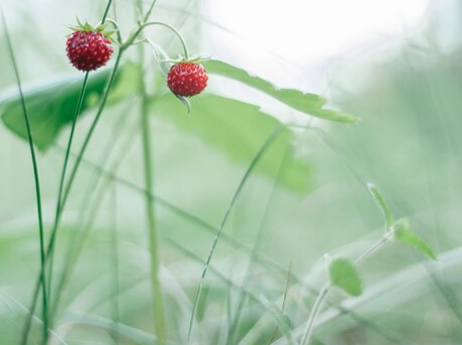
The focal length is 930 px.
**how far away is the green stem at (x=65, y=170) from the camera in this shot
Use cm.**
Approximately 23.7 cm

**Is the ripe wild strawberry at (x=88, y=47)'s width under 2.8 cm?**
Yes

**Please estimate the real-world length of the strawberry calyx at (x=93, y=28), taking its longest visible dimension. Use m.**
Approximately 0.013 m

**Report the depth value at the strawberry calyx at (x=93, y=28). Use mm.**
Approximately 248 mm

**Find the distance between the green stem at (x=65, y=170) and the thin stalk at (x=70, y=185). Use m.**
Approximately 0.011 m

